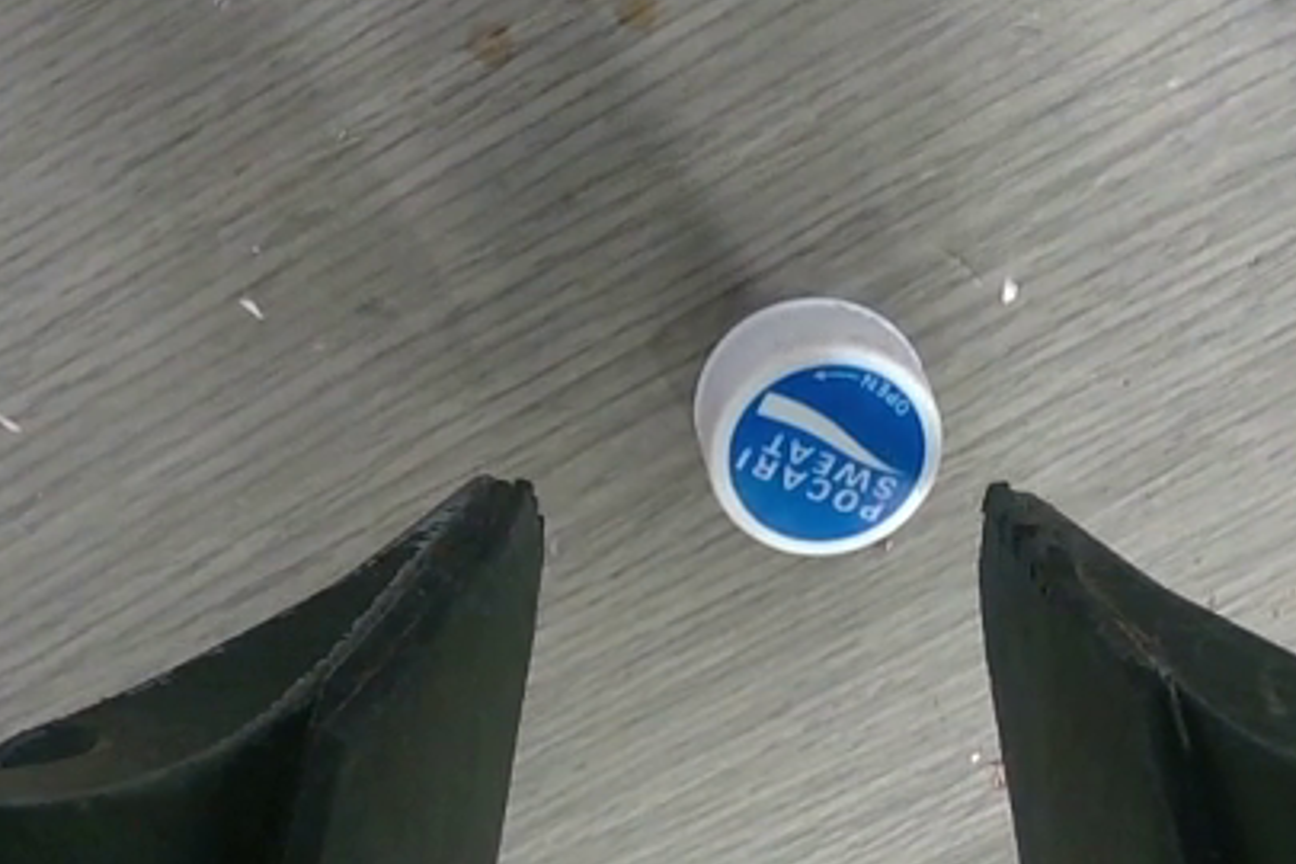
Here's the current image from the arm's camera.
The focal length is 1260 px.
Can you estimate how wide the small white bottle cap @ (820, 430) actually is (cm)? Close to 2.8 cm.
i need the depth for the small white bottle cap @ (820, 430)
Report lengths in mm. Maybe 152 mm.
